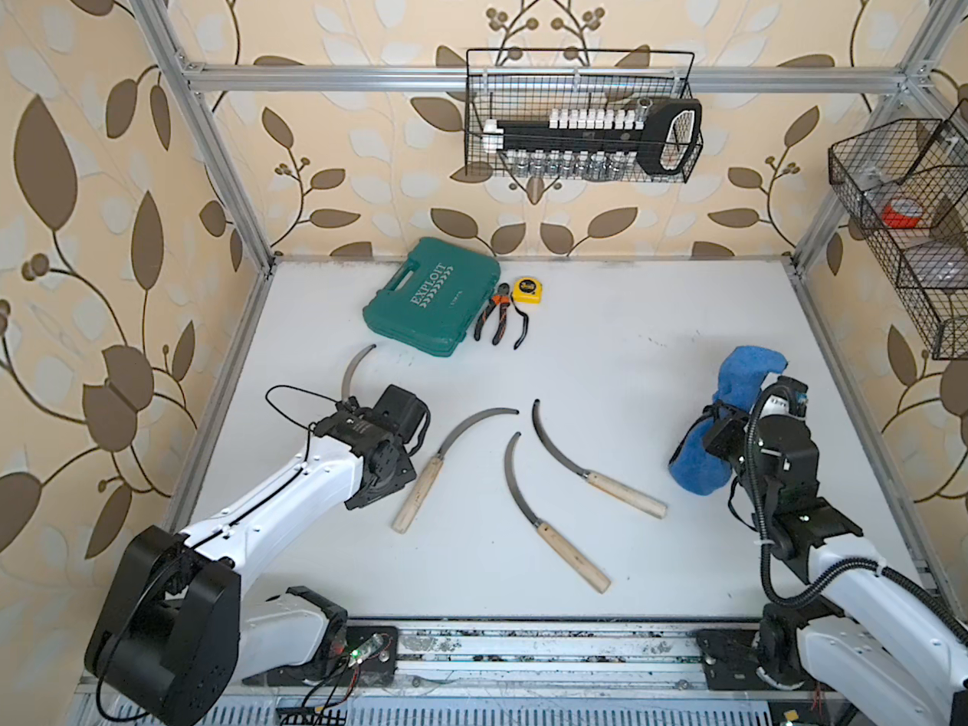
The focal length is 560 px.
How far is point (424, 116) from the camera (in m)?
1.010
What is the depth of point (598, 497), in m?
0.892
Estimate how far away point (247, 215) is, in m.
1.163
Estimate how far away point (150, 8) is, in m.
0.843
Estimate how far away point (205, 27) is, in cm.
89.1
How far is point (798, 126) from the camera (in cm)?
101.5
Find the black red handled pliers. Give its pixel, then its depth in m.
(502, 300), 1.144 m
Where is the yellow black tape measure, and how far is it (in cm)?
(528, 290), 115.5 cm
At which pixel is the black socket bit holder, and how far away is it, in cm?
(661, 136), 85.0 cm
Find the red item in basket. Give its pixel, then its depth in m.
(891, 218), 0.825 m
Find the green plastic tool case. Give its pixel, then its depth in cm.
(438, 299), 109.3 cm
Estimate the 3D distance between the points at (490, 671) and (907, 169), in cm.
97.2
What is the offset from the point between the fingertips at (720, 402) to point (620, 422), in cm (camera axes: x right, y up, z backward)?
-13.1, -5.0, -10.1
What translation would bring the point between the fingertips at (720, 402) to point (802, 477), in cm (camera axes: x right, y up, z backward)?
0.4, -5.1, 22.3
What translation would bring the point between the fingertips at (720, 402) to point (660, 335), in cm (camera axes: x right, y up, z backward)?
-2.2, 9.5, -24.5
